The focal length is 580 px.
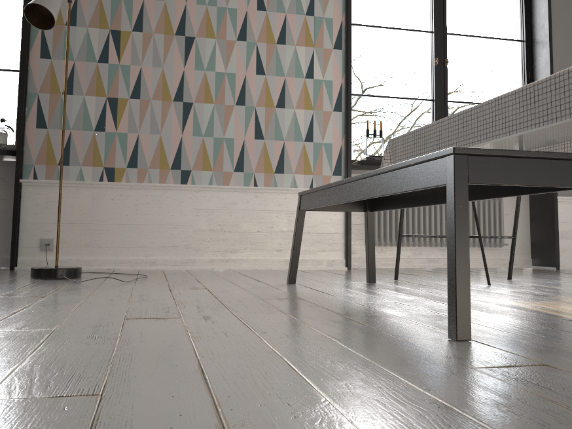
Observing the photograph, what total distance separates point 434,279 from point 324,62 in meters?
1.91

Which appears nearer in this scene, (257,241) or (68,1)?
(68,1)

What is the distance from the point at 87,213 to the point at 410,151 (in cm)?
224

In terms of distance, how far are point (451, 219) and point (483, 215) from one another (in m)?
3.70

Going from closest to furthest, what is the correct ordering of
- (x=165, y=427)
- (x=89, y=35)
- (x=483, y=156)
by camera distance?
(x=165, y=427), (x=483, y=156), (x=89, y=35)

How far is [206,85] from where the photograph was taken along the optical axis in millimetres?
4166

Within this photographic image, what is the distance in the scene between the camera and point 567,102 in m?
1.85

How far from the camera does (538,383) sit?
3.13ft

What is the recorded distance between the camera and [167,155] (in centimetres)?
408

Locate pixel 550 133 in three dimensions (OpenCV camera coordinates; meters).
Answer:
(1.27, -0.39, 2.77)

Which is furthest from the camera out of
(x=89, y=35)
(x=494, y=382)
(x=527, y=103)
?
(x=89, y=35)

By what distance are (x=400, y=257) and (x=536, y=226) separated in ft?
4.08

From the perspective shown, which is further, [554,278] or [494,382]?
[554,278]

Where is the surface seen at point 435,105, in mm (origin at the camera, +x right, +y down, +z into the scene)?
(1246, -906, 4789)

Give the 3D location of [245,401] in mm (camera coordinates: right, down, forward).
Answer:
(-57, 261, 827)

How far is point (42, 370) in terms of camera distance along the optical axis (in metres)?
1.00

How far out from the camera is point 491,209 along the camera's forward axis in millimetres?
4852

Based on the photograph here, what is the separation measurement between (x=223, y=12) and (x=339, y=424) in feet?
12.9

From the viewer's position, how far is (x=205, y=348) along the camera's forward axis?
1.21m

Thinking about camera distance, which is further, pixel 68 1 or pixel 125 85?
pixel 125 85

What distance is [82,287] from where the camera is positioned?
2606 mm

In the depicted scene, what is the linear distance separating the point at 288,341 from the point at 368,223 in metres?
1.73

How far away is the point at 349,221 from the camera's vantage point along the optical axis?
434 centimetres
